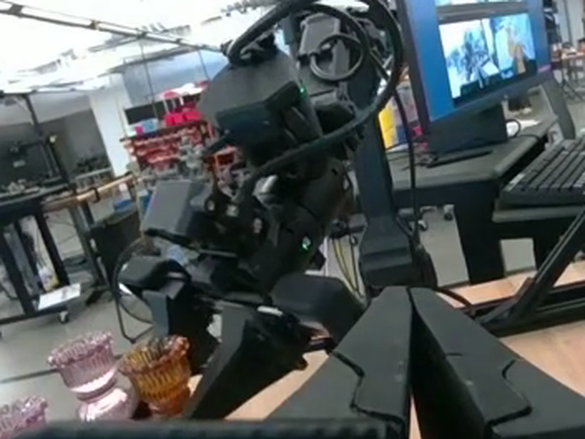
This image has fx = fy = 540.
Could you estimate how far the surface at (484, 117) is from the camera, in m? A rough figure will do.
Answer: 1.09
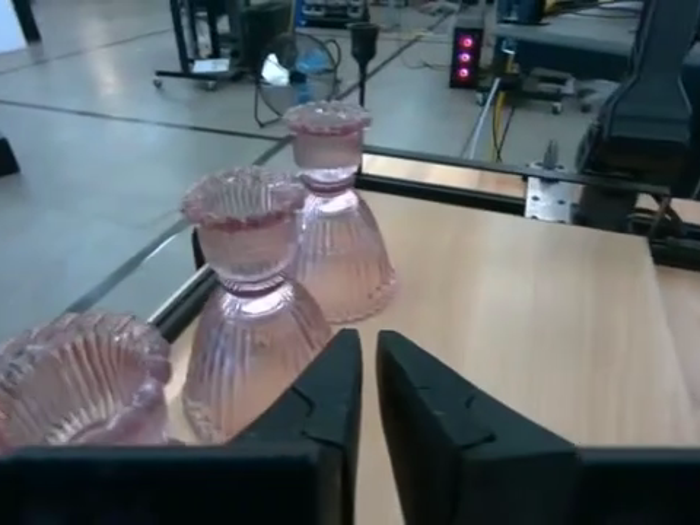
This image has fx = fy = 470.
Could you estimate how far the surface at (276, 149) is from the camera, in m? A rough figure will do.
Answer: 2.79
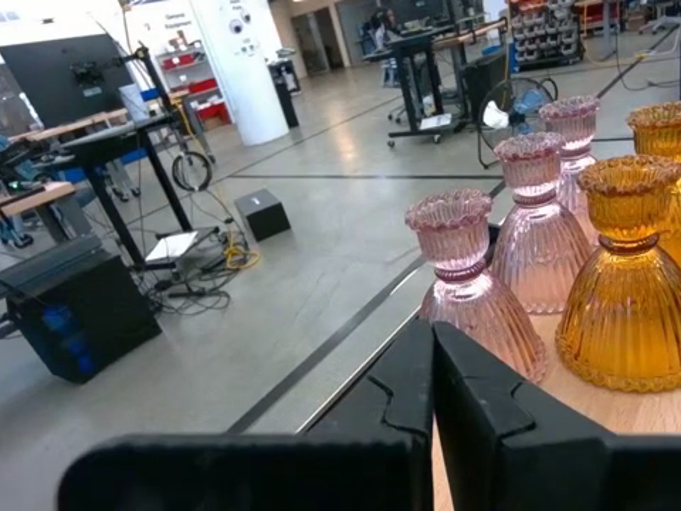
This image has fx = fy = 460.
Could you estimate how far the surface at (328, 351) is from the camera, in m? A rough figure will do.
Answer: 1.91
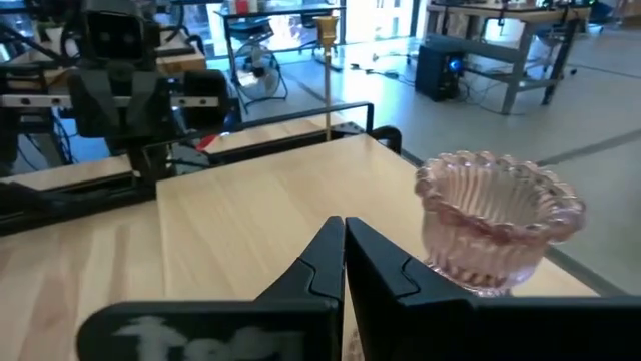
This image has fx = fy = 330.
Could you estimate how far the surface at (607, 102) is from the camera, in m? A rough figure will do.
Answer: 3.22
